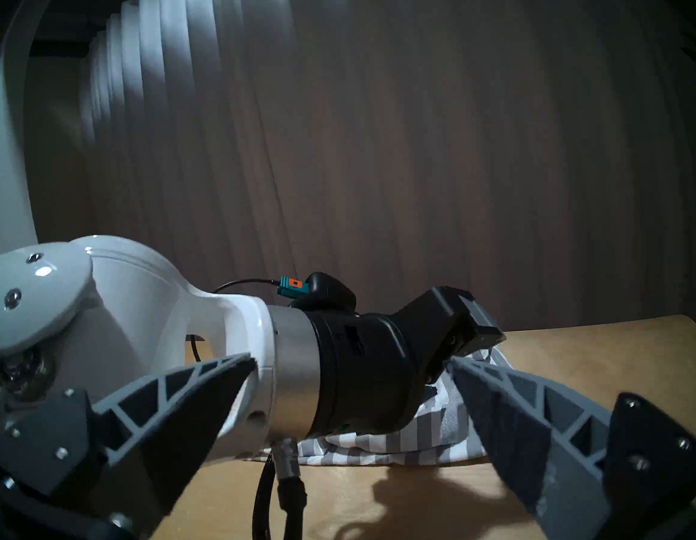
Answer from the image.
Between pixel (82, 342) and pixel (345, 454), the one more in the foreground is pixel (82, 342).
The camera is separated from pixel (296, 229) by 123.9 centimeters.
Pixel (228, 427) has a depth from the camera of 10.9 centimeters.
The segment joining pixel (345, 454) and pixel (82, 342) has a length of 29.0 centimeters.
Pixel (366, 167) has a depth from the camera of 103.3 centimeters.
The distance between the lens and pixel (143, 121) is 155.2 centimeters.
